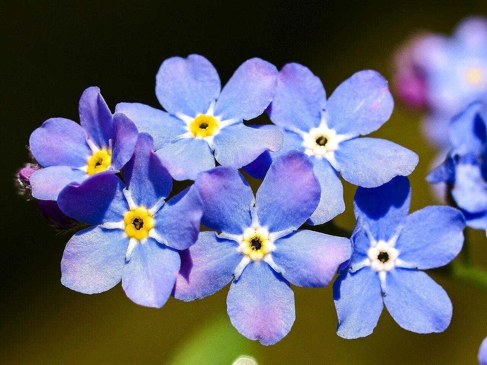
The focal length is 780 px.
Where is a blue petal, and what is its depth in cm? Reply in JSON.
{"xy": [261, 304], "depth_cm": 3.4}
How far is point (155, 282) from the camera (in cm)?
3.3
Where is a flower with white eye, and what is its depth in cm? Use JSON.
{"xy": [396, 262], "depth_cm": 3.7}
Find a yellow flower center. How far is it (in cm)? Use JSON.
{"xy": [256, 243], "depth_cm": 3.5}
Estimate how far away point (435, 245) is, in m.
0.036
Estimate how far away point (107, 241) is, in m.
0.035
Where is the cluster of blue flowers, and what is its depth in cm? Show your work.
Pixel: (230, 211)
Edge pixels: (26, 167), (462, 232)
Apparent size = sqrt((462 - 26)^2 + (232 - 167)^2) = 441 px
Physical size: about 2.0 cm
Distance = focal length * physical size / apparent size = 780 * 2.0 / 441 = 3.5 cm
